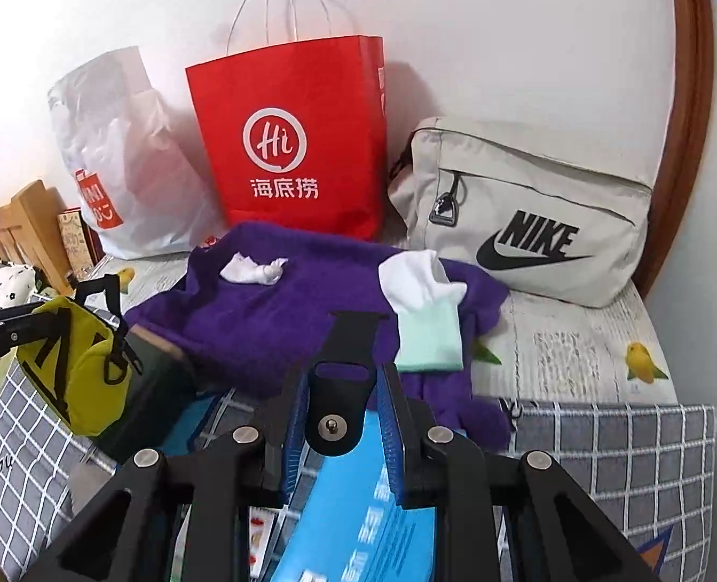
the beige pouch at x=523, y=209 / the surface at x=562, y=347 distance ... 6.2 inches
the surface at x=187, y=88 / the surface at x=384, y=395 distance ... 22.8 inches
the surface at x=108, y=162 / the surface at x=235, y=290 distance ... 9.9 inches
the surface at x=509, y=309 / the surface at x=241, y=459 distance ... 13.7 inches
the surface at x=187, y=88 distance from lens ... 16.8 inches
